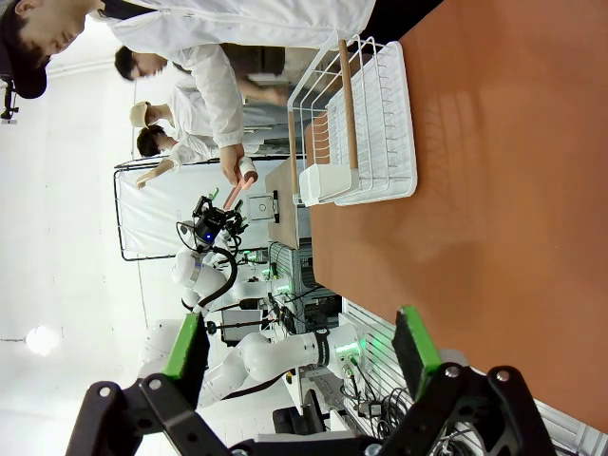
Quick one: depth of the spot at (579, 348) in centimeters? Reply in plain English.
Roughly 29 centimeters.
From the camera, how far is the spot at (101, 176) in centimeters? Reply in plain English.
359 centimeters, roughly.
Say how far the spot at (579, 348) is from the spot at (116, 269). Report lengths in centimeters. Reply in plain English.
It's about 434 centimeters.
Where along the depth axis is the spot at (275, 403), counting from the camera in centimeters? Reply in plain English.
Approximately 371 centimeters.
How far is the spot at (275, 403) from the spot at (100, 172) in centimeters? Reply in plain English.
The distance is about 346 centimeters.
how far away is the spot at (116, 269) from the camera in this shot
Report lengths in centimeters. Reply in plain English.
It's about 374 centimeters away.
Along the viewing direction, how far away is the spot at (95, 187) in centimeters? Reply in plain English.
358 centimeters, roughly.
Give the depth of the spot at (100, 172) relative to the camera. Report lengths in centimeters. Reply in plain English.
I'd say 359 centimeters.
